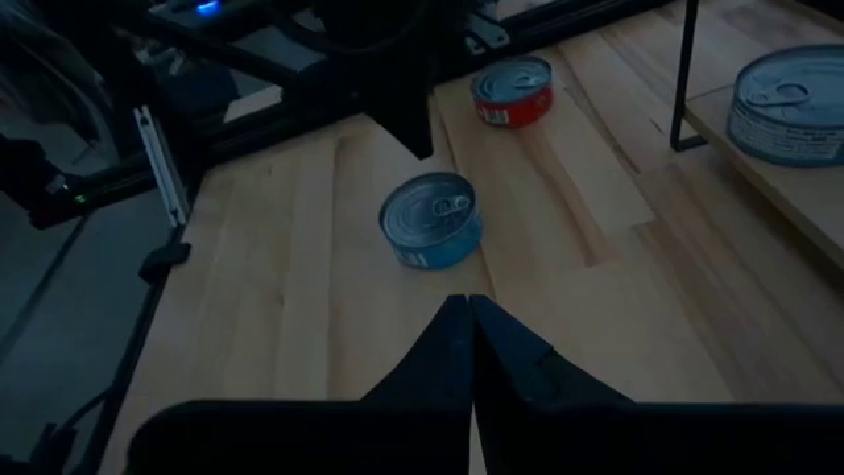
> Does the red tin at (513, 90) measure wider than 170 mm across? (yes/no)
no
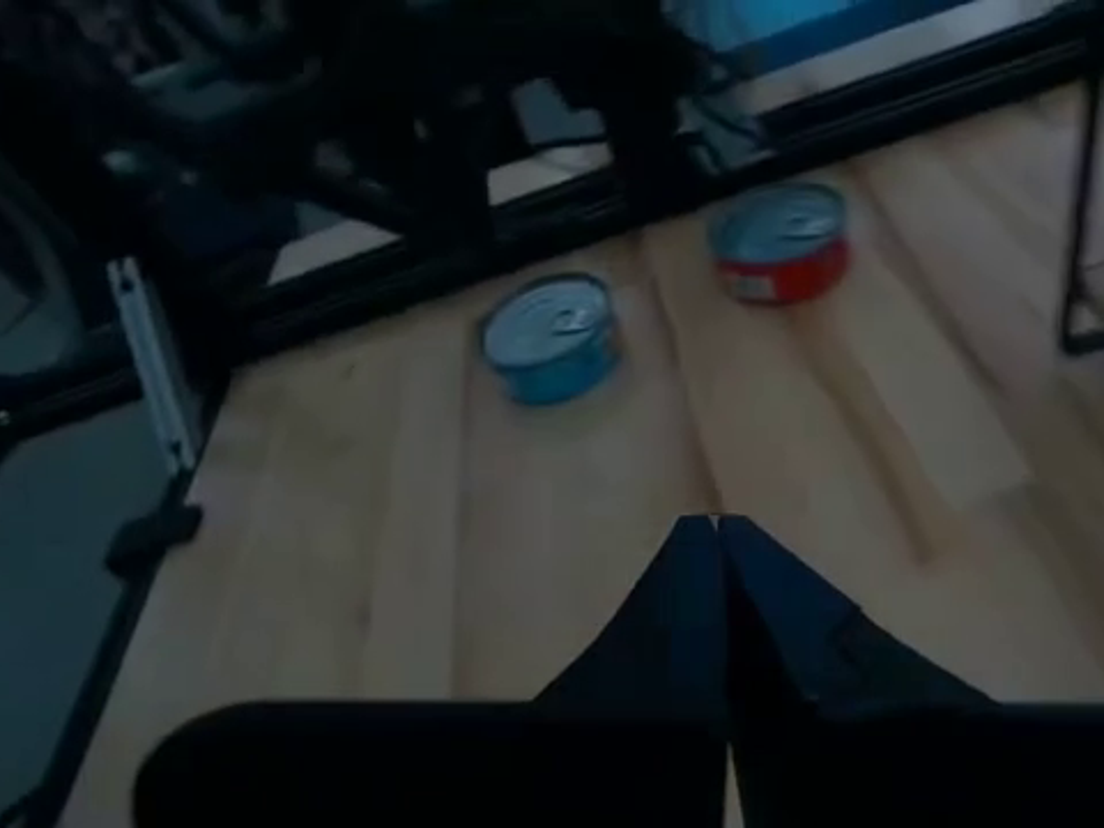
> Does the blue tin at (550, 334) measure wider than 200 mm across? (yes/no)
no
